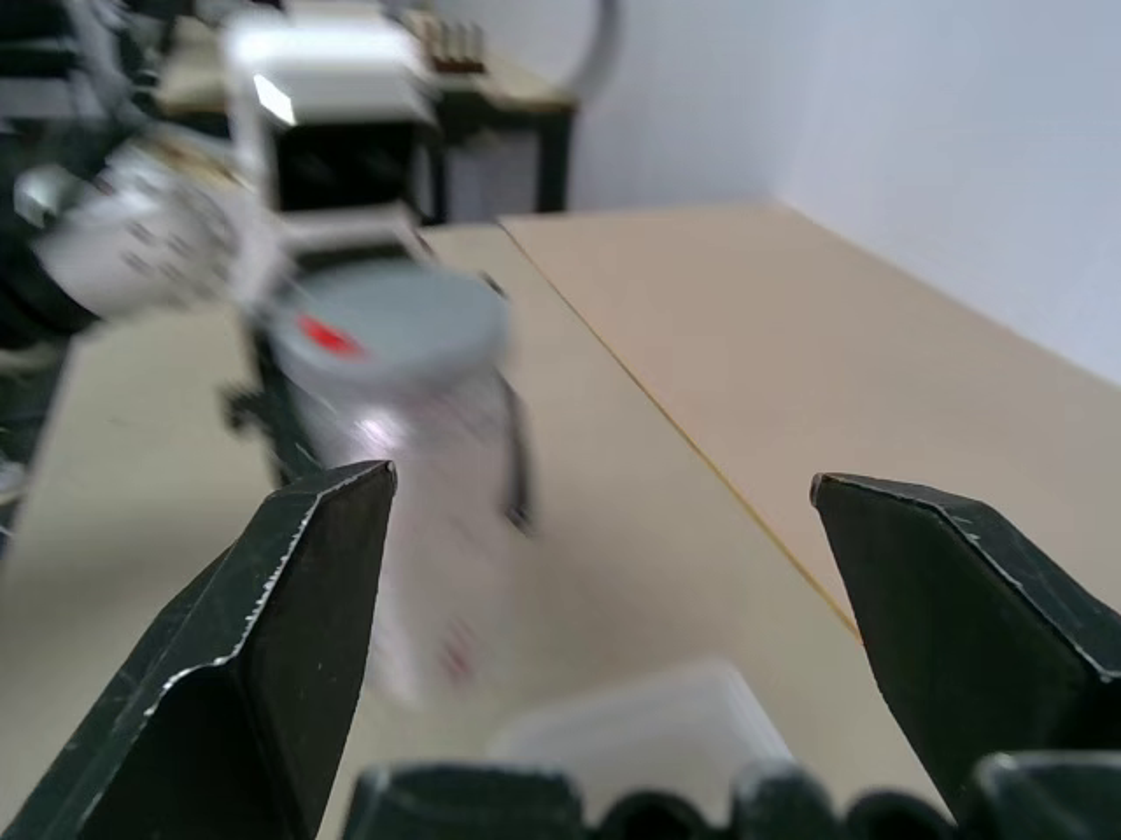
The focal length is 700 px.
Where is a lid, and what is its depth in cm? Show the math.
Pixel: (372, 328)
Opposite edges: (275, 350), (503, 301)
Apparent size = √((503 − 275)² + (350 − 301)²) = 233 px
Actual size ≈ 5.2 cm
Depth = focal length × actual size ÷ apparent size = 700 × 5.2 ÷ 233 = 15.6 cm
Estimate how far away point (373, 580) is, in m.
0.10
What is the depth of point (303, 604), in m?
0.07
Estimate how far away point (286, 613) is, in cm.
6.5
